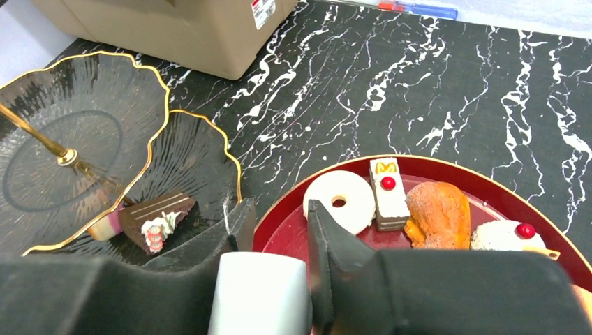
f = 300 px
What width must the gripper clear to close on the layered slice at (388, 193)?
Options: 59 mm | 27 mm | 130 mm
27 mm
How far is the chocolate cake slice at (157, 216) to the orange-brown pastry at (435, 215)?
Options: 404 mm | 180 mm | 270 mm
270 mm
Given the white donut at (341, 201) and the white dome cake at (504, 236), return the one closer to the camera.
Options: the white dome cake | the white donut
the white dome cake
